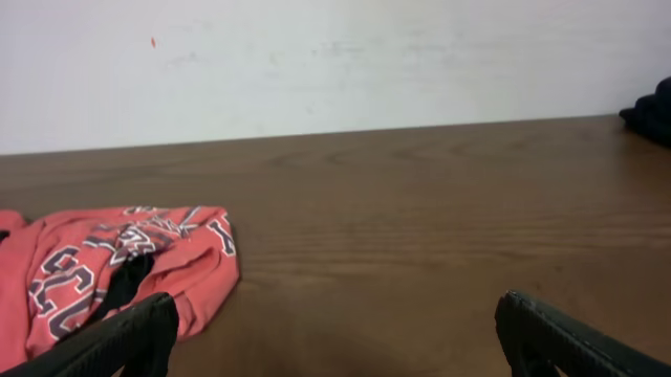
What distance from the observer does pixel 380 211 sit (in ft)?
1.36

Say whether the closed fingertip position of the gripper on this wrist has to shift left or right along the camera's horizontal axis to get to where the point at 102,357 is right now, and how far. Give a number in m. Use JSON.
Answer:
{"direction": "left", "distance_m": 0.045}

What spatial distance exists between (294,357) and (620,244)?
35.3 cm

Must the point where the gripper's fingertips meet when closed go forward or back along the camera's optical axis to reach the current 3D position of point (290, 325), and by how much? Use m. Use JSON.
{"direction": "forward", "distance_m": 0.187}

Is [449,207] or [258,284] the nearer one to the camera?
[258,284]

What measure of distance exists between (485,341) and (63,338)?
327mm

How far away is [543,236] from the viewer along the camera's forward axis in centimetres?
37.0

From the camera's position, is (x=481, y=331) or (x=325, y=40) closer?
(x=481, y=331)

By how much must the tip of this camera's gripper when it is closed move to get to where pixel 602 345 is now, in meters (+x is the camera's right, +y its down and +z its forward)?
(0.050, -0.005, -0.033)

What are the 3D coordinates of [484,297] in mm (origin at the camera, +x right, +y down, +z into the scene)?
(131, 97, 302)

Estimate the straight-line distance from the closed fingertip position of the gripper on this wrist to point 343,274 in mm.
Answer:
239

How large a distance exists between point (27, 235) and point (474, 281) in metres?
0.42

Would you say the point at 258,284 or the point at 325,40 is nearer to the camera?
the point at 258,284

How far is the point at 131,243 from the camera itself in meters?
0.30

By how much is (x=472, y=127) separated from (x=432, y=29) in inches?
7.45

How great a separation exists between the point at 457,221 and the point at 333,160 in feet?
0.70

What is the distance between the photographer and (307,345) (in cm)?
26.6

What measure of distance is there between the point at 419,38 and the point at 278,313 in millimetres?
479

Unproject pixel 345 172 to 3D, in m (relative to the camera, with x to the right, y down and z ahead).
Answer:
(0.010, -0.024, 0.497)

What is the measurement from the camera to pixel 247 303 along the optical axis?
0.30 metres

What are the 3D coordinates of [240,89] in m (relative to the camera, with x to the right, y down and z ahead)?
(-0.162, -0.165, 0.565)

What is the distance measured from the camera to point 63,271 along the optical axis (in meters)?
0.28

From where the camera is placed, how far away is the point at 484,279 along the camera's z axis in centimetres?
32.1

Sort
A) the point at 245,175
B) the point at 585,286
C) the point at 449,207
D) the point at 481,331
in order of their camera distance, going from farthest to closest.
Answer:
the point at 245,175 → the point at 449,207 → the point at 585,286 → the point at 481,331

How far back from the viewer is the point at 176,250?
0.30m

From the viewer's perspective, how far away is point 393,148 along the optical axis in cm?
56.2

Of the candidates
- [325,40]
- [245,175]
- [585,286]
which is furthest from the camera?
[325,40]
